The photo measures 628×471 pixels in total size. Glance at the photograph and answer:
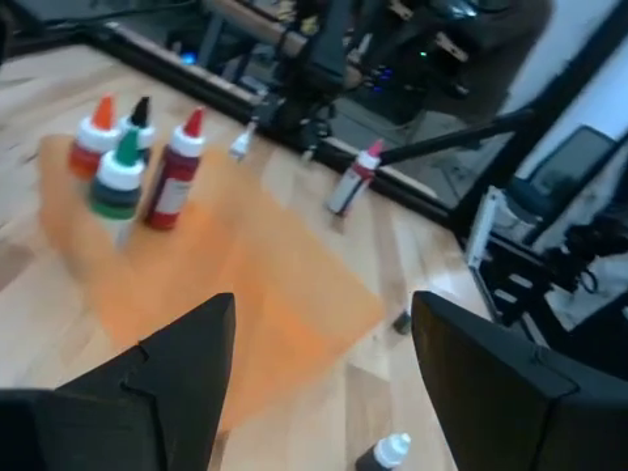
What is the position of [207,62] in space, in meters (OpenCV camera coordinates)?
(-0.590, -0.956, 2.306)

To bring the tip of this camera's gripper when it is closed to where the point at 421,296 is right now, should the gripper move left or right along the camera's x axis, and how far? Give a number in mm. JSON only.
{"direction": "right", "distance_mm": 22}

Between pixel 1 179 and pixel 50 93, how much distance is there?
8.44 inches

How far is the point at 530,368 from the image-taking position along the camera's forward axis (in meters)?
0.067

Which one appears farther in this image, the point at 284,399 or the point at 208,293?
the point at 208,293

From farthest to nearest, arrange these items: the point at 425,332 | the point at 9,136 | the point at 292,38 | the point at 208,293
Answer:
1. the point at 292,38
2. the point at 9,136
3. the point at 208,293
4. the point at 425,332

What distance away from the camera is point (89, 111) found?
52.2cm

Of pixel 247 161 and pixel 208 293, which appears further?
pixel 247 161

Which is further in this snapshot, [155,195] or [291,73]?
[291,73]

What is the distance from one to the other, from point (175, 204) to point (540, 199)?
3705 millimetres

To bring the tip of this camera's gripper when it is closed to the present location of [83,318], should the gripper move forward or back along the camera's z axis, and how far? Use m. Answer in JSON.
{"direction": "forward", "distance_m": 0.178}

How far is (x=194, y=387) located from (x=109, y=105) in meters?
0.285

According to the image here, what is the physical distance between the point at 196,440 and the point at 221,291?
1.025 ft

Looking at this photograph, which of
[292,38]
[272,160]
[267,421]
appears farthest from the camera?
[292,38]

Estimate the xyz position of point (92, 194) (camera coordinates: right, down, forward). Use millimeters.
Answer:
(-155, -29, 286)

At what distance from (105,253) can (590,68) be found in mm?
742

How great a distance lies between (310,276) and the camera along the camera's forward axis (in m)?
0.399

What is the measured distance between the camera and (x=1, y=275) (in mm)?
282

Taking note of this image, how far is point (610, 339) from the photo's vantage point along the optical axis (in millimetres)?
2225

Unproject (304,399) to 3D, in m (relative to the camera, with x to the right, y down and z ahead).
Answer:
(-0.008, 0.129, 0.330)

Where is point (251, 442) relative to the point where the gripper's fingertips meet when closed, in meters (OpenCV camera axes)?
(-0.045, 0.119, 0.169)

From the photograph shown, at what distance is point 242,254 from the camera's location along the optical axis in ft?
1.447

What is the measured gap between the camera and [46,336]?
0.865 ft

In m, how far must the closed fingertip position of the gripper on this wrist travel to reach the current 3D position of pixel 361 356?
0.315

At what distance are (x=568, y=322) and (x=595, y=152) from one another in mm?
1649

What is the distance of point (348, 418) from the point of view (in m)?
0.338

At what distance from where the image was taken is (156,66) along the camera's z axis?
2.364ft
